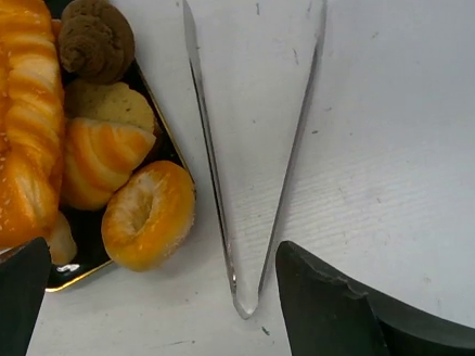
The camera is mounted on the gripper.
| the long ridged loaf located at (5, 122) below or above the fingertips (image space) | Above |
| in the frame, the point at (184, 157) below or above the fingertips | Above |
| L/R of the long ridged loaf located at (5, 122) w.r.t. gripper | Left |
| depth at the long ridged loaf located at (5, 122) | 313 mm |
